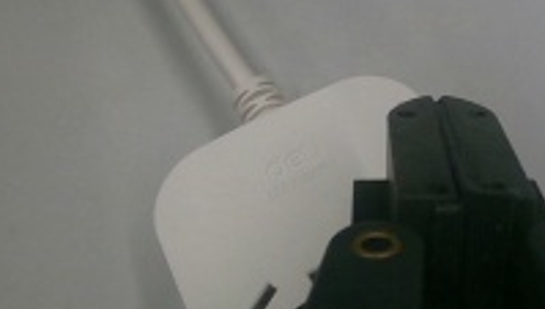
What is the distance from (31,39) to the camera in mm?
200

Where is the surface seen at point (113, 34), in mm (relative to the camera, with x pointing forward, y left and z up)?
(198, 50, 39)

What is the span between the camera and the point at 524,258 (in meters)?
0.066

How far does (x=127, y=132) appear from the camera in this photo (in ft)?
0.596

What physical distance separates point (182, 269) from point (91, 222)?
5.1 centimetres

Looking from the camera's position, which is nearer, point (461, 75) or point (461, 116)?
point (461, 116)

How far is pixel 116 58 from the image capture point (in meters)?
0.193

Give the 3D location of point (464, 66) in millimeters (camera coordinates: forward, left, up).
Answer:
(176, -59, 27)

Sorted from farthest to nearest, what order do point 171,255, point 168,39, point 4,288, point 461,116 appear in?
point 168,39 → point 4,288 → point 171,255 → point 461,116

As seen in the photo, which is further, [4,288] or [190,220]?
[4,288]

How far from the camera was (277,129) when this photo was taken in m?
0.141

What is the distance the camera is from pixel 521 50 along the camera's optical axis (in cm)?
17.6

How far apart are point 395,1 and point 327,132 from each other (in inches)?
2.89

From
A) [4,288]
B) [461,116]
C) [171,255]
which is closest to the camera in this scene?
[461,116]

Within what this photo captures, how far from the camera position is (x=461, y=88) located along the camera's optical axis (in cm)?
17.4

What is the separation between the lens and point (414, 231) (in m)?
0.071

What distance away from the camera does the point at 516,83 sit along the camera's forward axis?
0.172 m

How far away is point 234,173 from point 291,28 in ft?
0.231

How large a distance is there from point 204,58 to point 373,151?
76mm

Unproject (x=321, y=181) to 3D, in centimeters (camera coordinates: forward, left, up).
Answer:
(13.4, -1.1, -0.6)

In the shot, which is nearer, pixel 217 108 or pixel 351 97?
pixel 351 97

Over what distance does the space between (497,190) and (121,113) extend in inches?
5.36
